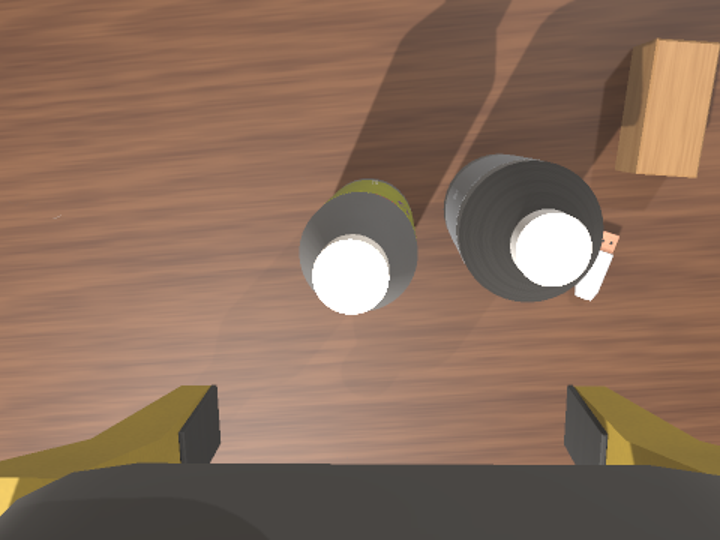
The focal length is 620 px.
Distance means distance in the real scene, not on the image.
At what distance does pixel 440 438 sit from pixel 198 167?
9.46 inches

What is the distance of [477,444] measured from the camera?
42.3 cm

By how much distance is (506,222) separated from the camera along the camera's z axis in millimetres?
267

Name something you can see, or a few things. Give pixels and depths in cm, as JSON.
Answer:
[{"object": "block", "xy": [666, 107], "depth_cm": 33.5}, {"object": "plug", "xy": [599, 270], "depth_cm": 38.3}, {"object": "bottle", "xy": [354, 257], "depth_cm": 24.1}]

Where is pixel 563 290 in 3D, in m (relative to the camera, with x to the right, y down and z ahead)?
(0.096, 0.010, 0.291)

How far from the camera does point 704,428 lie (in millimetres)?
411

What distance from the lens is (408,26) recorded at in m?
0.369

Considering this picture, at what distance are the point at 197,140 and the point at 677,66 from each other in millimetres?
280

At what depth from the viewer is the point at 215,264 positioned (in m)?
0.407

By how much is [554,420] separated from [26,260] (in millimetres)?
367

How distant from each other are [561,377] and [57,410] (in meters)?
0.345

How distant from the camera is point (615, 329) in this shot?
0.400m

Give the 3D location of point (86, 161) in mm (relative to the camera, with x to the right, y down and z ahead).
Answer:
(-173, -69, 398)

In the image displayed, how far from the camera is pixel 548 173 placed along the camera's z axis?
27.7 centimetres

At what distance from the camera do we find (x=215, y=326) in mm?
416
